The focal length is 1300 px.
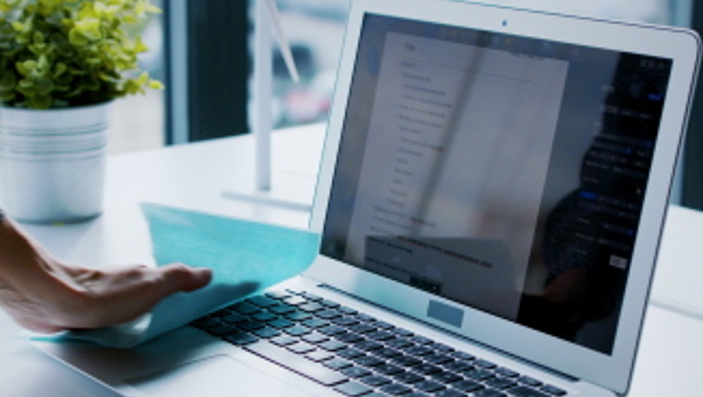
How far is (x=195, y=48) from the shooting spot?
2.09 m

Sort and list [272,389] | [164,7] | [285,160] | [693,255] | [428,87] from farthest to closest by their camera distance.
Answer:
[164,7]
[285,160]
[693,255]
[428,87]
[272,389]

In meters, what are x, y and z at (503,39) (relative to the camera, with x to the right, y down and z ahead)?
(0.12, -0.13, 1.05)

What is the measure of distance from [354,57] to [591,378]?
388 mm

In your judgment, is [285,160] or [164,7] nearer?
[285,160]

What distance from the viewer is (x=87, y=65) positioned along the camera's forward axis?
138 centimetres

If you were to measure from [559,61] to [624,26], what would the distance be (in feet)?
0.20

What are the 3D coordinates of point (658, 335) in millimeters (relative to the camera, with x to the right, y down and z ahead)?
(260, 116, 1105)

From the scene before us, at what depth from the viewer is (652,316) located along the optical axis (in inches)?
45.6

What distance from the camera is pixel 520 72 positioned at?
103 cm

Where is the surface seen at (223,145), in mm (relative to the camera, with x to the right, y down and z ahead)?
(-177, -73, 1789)

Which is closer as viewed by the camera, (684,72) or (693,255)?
(684,72)

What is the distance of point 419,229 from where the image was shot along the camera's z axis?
1.09 meters

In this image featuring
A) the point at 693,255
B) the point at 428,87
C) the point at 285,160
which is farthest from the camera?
the point at 285,160

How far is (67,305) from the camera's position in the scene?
1.02m

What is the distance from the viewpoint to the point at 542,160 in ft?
3.31

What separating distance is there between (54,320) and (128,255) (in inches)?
9.7

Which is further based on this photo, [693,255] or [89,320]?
[693,255]

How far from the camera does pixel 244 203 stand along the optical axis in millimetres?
1493

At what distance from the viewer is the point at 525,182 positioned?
1.02 metres

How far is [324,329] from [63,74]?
1.61 ft

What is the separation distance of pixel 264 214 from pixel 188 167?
0.25 m

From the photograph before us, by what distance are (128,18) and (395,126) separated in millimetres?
440
